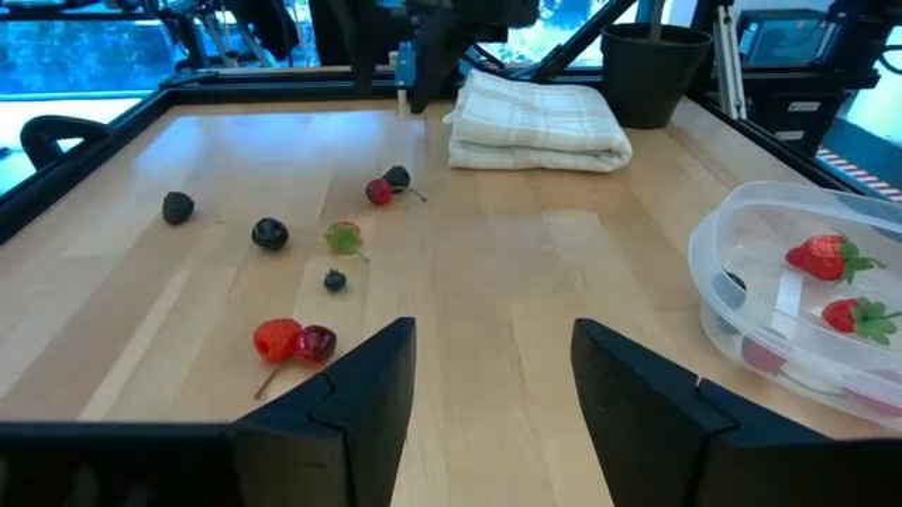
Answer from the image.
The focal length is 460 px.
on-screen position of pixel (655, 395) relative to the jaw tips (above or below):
below
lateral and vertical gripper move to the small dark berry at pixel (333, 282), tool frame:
left: 3.6 inches; down: 2.5 inches
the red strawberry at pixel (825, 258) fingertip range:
12.1 inches
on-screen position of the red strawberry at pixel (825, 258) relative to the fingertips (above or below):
above
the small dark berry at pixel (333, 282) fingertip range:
8.4 inches
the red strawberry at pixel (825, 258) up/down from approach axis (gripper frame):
down: 1.9 inches
